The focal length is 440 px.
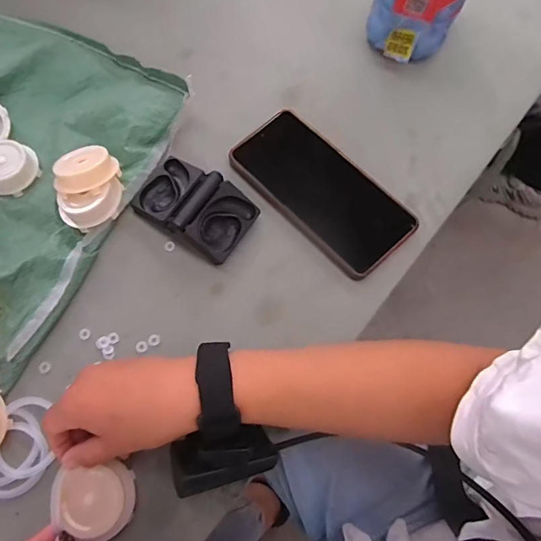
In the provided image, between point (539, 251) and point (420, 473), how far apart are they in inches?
40.40

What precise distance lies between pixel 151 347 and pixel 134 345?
0.049ft

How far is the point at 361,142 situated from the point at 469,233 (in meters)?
0.870

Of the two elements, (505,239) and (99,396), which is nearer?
(99,396)

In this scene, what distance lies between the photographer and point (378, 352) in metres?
0.322

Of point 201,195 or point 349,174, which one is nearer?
point 201,195

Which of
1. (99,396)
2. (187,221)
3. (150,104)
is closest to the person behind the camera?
(99,396)

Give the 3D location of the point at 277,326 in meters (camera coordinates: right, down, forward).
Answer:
(0.004, 0.047, 0.368)

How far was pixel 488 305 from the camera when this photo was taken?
1193 millimetres

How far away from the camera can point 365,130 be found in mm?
431

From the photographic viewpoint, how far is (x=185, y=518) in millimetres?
312

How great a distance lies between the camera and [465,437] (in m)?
0.272

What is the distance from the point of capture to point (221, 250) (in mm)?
369

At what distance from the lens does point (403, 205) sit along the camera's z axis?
1.328 ft

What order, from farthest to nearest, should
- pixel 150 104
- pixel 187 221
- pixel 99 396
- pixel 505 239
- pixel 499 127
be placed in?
pixel 505 239, pixel 499 127, pixel 150 104, pixel 187 221, pixel 99 396

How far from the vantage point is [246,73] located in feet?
1.461

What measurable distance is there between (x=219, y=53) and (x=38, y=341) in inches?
13.14

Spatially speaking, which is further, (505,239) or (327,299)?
(505,239)

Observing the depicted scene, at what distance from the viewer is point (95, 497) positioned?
294 mm

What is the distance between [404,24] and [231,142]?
192mm

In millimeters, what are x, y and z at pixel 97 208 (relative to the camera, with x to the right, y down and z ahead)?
(-147, -53, 355)

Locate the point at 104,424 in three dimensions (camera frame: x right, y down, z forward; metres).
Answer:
(-0.107, 0.099, 0.265)

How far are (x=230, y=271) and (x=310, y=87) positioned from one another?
204 millimetres
